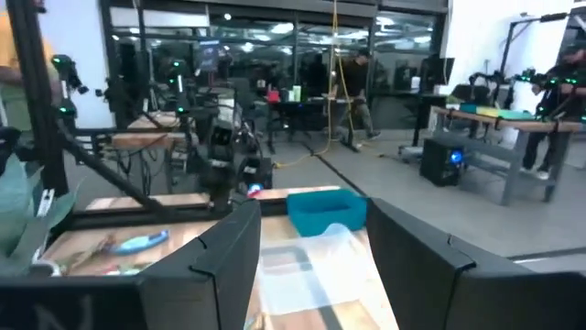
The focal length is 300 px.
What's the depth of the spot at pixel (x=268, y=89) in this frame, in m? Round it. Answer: 4.44m.
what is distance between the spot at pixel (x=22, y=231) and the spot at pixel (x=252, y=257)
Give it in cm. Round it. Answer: 47cm.
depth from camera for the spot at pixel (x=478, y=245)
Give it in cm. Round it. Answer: 228cm.
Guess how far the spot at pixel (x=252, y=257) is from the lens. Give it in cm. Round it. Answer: 9cm.
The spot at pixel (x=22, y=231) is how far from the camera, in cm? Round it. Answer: 40cm.
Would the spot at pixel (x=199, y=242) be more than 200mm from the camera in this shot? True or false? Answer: False.
